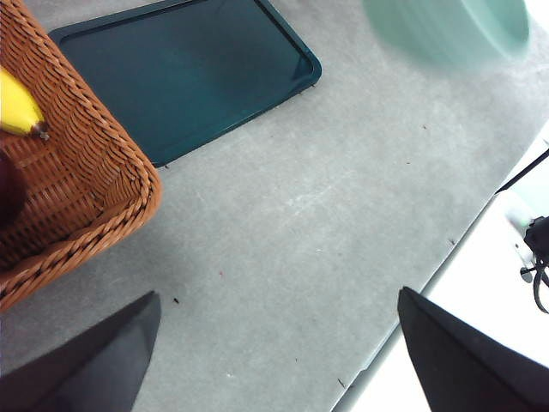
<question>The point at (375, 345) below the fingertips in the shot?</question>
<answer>Yes.</answer>
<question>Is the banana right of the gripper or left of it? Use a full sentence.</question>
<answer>Measured against the claw, the banana lies left.</answer>
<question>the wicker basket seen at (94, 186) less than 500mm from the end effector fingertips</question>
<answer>yes</answer>
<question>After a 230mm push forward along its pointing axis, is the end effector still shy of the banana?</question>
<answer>no</answer>
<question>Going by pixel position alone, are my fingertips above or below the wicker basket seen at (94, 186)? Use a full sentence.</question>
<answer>The fingertips appear below the wicker basket seen at (94, 186) in the 2D image.</answer>
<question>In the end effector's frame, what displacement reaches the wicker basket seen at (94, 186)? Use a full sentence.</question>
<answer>In the end effector's own frame, reaching the wicker basket seen at (94, 186) takes a move of 149mm to the left, 23mm down and 192mm forward.</answer>
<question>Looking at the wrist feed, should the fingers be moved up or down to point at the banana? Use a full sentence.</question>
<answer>From the wrist cam's viewpoint, getting the tool on the banana means going up.</answer>
